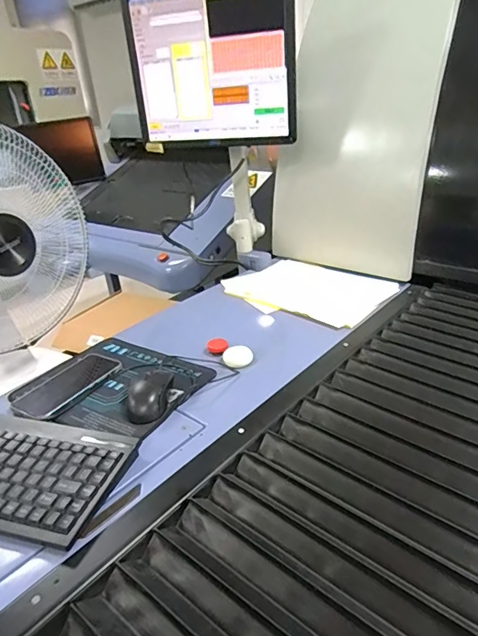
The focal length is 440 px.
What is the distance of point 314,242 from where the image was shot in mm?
1095

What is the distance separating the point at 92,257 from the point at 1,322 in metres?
1.19

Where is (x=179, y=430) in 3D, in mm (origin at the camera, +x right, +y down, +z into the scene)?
(-79, 151, 580)

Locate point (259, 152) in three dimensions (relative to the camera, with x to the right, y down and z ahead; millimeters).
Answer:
(88, -700, 1895)

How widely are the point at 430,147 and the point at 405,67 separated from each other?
168mm

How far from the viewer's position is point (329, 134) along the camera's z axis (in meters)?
1.02

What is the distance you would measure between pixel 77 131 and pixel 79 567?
2438 millimetres

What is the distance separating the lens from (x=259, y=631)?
0.36 metres

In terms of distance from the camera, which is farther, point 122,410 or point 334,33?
point 334,33

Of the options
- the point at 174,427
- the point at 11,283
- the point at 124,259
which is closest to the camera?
the point at 174,427

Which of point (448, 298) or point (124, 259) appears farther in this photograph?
point (124, 259)

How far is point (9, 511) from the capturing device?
0.45 meters

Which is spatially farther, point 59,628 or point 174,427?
point 174,427

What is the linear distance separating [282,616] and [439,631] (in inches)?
5.21

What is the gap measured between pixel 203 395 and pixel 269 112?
64.7 centimetres

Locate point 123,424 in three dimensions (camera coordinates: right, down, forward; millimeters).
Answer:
(-158, 147, 601)

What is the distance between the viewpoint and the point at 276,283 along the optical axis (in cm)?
101.2

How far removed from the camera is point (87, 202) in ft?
7.47

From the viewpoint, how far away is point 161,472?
51.5 centimetres

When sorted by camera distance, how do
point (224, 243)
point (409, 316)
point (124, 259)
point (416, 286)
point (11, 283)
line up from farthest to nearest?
point (124, 259) → point (224, 243) → point (11, 283) → point (416, 286) → point (409, 316)

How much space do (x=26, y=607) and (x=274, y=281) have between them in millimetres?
774

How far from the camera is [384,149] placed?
3.162 ft

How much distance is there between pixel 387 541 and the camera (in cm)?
42.7
